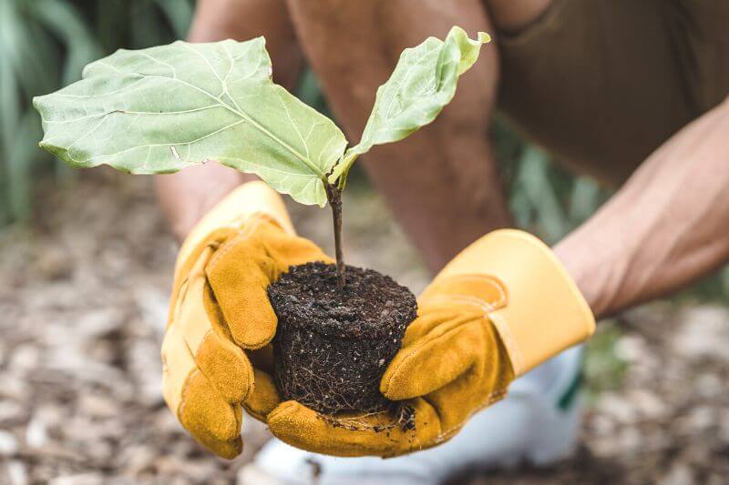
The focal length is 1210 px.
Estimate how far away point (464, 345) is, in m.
0.815
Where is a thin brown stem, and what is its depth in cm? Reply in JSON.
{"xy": [337, 222], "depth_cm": 78.9}
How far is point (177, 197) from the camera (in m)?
1.048
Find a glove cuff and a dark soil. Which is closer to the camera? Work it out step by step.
Glove cuff: at (528, 297), depth ≈ 86.0 cm
Dark soil: at (337, 336), depth ≈ 77.2 cm
Comparison: 77.2 < 86.0
Answer: dark soil
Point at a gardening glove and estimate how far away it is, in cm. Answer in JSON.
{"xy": [459, 349], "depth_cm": 81.2}
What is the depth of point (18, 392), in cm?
114.7
